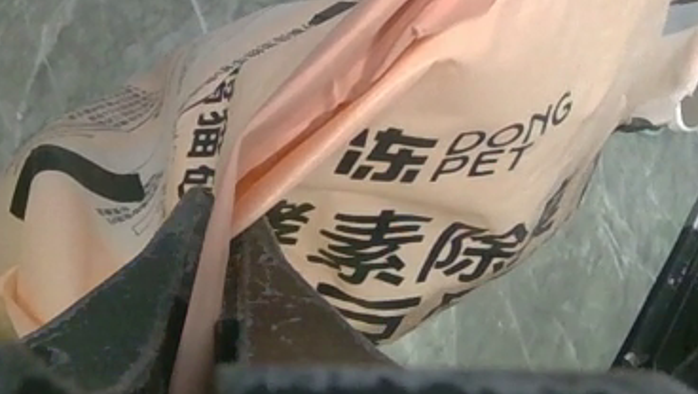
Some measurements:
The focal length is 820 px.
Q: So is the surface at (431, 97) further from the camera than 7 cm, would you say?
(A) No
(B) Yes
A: B
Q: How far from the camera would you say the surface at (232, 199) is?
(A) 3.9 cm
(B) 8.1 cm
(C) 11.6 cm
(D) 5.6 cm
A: C
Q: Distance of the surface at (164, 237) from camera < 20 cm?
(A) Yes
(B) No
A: A
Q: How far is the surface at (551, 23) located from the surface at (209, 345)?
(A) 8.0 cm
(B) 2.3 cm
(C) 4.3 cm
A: A
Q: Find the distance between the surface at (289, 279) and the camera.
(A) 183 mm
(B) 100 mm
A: B
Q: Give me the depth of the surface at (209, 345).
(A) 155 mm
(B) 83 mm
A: B
